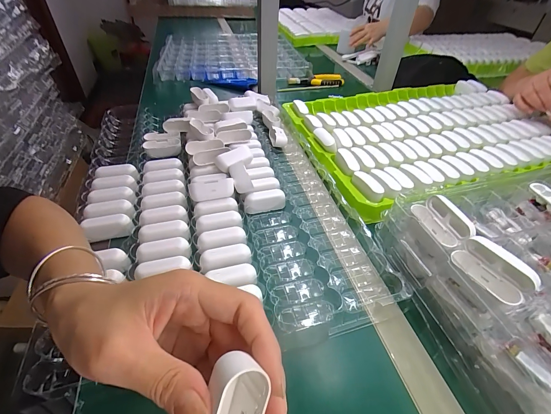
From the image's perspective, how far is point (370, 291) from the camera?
34.1 centimetres

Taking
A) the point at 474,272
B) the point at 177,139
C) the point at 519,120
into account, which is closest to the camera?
the point at 474,272

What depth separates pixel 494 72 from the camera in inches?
36.83

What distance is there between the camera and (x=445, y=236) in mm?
317

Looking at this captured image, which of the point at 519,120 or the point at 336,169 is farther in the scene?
the point at 519,120

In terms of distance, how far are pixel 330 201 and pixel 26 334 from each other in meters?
0.781

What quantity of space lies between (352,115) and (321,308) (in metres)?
0.445

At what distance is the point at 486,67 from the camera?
3.033 feet

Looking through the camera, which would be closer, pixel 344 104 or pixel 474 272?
pixel 474 272

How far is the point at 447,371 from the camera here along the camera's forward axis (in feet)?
1.006

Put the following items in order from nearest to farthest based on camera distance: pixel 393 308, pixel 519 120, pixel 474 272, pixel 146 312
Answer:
pixel 146 312
pixel 474 272
pixel 393 308
pixel 519 120

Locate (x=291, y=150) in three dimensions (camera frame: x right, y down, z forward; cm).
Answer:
(3.2, -11.4, 57.2)

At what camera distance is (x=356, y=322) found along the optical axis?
31.4 centimetres

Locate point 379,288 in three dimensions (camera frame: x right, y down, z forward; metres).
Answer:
(0.125, 0.098, 0.343)

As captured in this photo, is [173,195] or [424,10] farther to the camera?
[424,10]

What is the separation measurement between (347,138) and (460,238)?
31.0 cm

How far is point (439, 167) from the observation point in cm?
48.8

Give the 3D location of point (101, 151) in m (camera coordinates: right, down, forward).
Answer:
(-0.321, -0.102, 0.520)

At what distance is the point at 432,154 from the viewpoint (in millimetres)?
518

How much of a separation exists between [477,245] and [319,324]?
0.180 meters

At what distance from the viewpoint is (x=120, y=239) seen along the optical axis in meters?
0.389

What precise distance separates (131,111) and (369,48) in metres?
0.800

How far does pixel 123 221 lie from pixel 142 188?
69 millimetres
